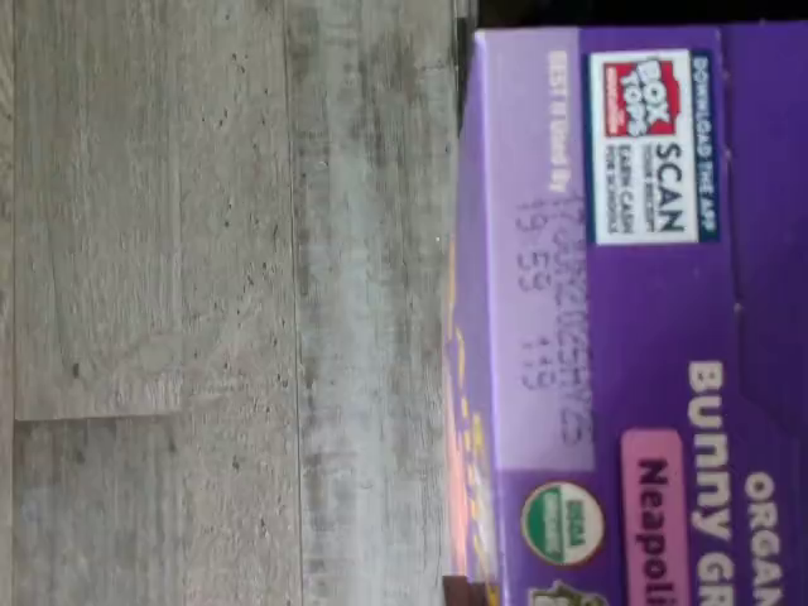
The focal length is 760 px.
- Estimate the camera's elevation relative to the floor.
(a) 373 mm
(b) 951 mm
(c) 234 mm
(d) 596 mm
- a
